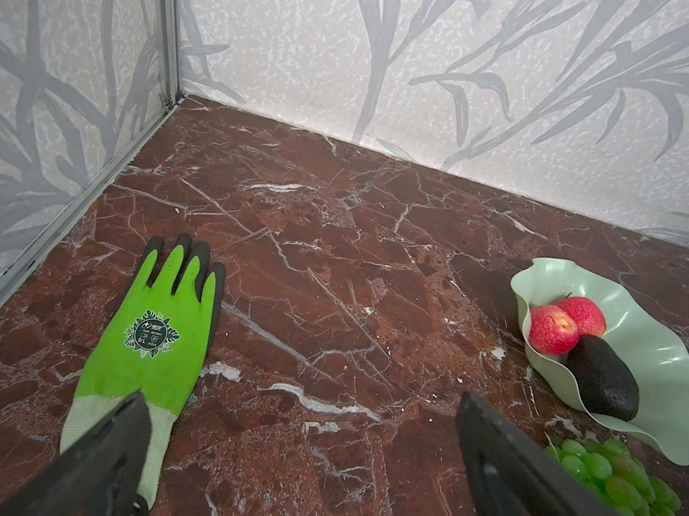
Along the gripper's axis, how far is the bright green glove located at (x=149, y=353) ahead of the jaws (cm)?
15.8

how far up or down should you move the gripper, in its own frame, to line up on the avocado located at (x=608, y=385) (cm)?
down: 21.4

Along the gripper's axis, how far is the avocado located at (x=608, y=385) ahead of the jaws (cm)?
17.7

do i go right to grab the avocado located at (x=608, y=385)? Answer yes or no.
Yes.

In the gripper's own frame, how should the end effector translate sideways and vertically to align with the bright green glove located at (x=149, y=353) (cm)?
left: 13.8, down: 14.2

